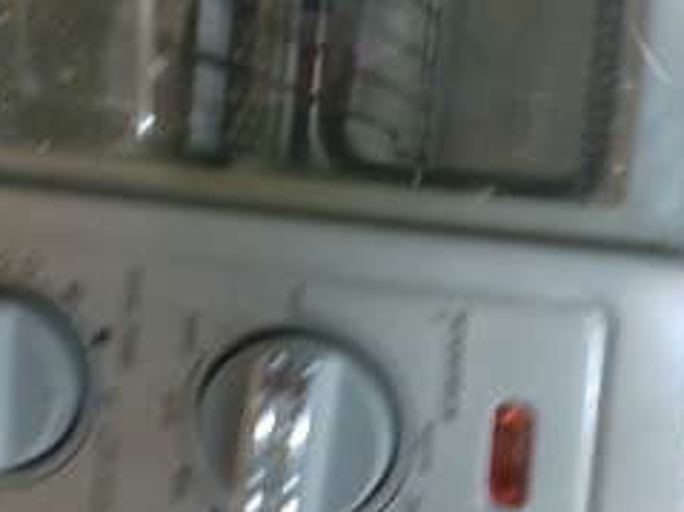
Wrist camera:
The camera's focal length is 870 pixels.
### What depth would a depth sensor at the camera report for the spot at pixel 124,419, in meters?
0.167 metres

### Give me the range from the camera to the spot at pixel 459,127. I need it in meters.
0.174 metres

### I need to know which of the spot at pixel 439,447 and the spot at pixel 256,61 is farther from the camera.
the spot at pixel 256,61

### Can you tell how far the spot at pixel 539,175 is from the camera, in meters?
0.166 metres

### Please tell me the depth of the spot at pixel 364,104 as seen from the camera. I need it in meters.
0.181 metres

### Distance of the spot at pixel 173,221 from the lens, in meters?
0.165 metres

### What is the direct line distance between the spot at pixel 124,419 and the spot at pixel 539,175, in meters?
0.091 metres

